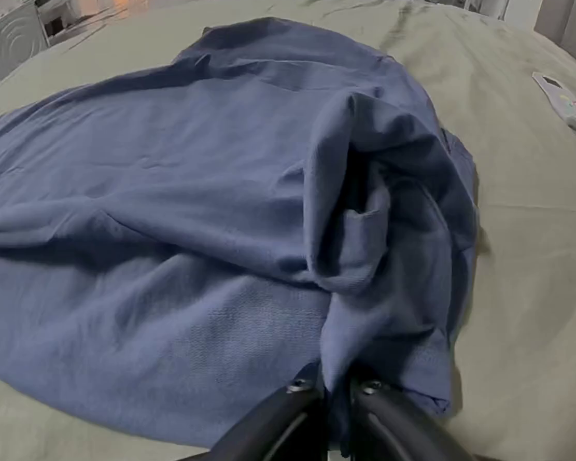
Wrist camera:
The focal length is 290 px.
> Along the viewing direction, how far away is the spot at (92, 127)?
23.4 cm
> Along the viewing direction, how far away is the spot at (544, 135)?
19.6 cm
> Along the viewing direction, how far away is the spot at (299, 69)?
23.3 cm
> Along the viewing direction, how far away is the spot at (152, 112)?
23.2 cm
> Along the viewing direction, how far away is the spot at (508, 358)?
10.1 cm
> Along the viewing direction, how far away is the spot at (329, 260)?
11.3 cm
